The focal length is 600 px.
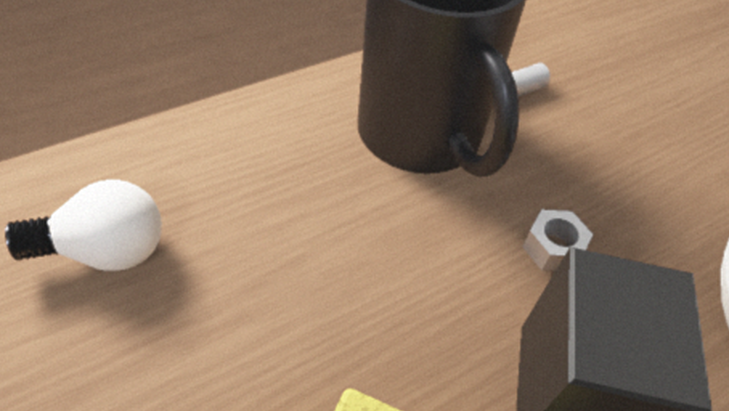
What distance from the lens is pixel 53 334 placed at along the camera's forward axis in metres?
0.244

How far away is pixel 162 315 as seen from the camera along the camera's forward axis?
0.253 m

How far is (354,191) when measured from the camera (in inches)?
11.87

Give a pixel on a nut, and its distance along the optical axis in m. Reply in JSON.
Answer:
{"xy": [557, 228], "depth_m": 0.288}

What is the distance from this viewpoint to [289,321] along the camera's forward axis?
0.835ft

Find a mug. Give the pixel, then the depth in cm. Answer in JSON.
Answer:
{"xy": [440, 52], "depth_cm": 25.2}

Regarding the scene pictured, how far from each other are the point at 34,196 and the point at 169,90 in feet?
4.727

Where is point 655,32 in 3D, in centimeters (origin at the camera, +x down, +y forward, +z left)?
(-11.7, 40.6, -19.7)

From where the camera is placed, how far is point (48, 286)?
25.8 cm

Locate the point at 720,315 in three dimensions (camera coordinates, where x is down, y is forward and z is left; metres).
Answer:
(0.050, 0.270, -0.163)

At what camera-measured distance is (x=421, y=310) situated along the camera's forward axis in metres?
0.262

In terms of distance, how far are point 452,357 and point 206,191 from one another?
0.142 meters

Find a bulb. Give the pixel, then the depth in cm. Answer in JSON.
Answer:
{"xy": [93, 228], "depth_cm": 23.7}

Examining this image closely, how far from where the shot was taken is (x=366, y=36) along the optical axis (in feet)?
0.911

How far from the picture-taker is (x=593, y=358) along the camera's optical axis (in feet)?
0.597

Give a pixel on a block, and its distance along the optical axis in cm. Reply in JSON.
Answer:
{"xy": [610, 362], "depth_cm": 18.2}
